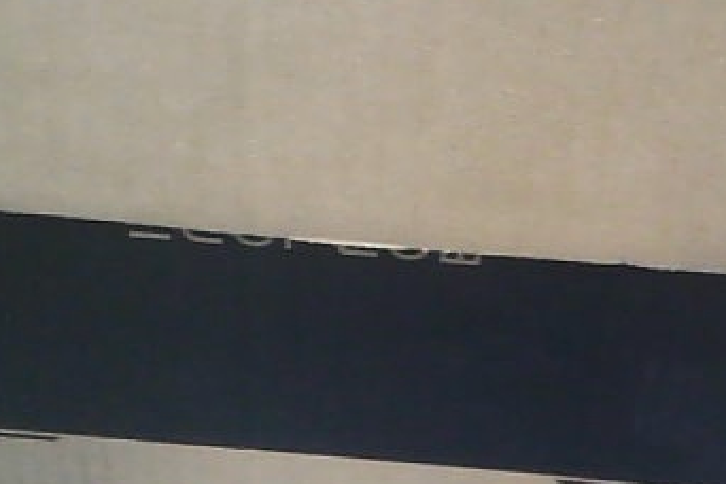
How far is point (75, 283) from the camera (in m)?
0.26
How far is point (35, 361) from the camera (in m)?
0.27
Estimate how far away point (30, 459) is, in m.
0.29
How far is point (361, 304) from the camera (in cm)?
25.7
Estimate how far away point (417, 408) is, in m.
0.27
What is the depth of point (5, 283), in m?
0.26
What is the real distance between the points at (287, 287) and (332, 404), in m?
0.04
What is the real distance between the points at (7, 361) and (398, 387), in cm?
10.1
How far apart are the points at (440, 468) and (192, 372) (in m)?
0.07
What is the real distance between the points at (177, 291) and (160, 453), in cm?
5.4
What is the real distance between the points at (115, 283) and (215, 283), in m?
0.03
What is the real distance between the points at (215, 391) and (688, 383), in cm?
12.2
